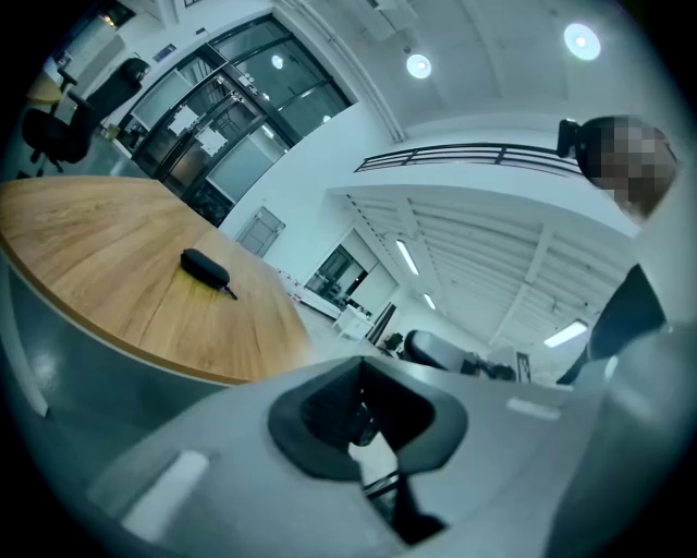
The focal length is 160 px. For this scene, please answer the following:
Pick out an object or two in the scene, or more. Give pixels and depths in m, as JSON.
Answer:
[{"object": "case", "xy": [205, 269], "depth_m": 0.354}]

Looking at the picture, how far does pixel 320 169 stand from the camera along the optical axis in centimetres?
309.7

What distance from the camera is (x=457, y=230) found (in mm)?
2072

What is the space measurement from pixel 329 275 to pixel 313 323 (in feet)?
5.17

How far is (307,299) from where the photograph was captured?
4.13 meters

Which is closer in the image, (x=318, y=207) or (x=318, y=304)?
(x=318, y=207)

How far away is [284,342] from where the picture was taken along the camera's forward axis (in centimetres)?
45.3

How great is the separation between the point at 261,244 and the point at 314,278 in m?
1.83

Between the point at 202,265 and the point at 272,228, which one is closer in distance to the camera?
the point at 202,265

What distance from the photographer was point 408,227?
258.8 cm

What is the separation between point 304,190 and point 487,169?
123.34 inches

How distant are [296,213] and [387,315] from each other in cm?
454.2

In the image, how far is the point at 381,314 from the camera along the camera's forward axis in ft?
19.53

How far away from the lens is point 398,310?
591.9cm

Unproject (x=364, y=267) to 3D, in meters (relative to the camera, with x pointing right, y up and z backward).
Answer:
(0.290, 0.266, -5.162)

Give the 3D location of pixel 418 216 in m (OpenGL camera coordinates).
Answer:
(1.025, 0.963, -2.466)

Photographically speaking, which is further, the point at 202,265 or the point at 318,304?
the point at 318,304

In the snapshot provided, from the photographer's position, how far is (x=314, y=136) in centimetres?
275.0
